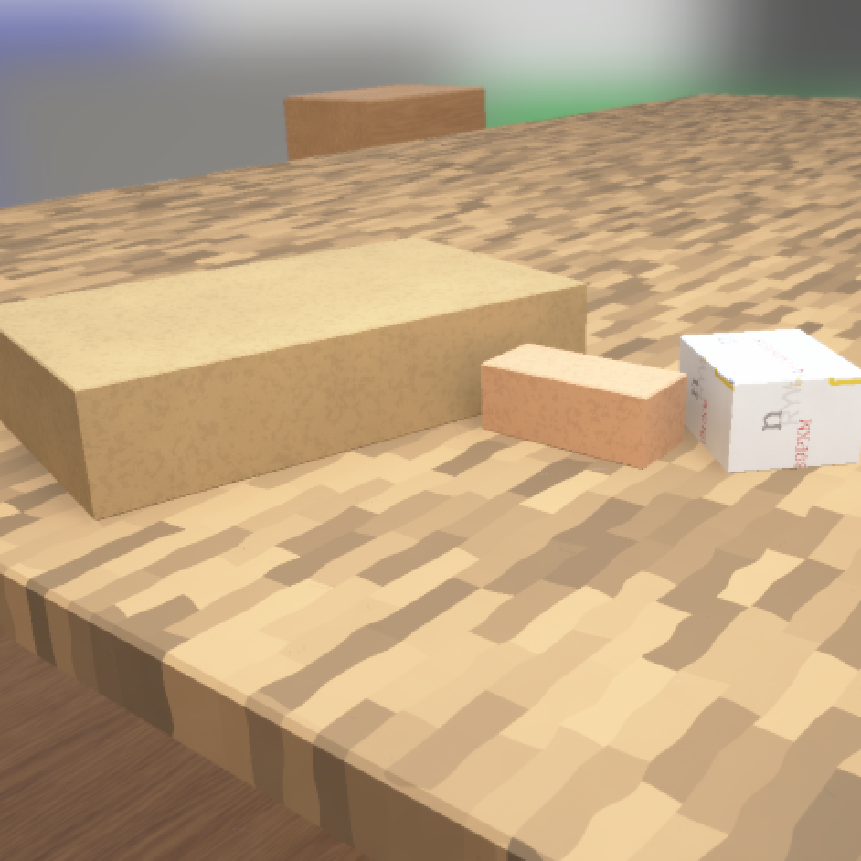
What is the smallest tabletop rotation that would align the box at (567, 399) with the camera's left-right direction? Approx. 39 deg
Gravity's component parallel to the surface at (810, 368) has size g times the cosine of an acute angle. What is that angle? Approx. 89 deg
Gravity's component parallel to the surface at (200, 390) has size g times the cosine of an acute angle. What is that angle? Approx. 0 deg
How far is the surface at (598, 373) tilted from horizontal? Approx. 0 deg
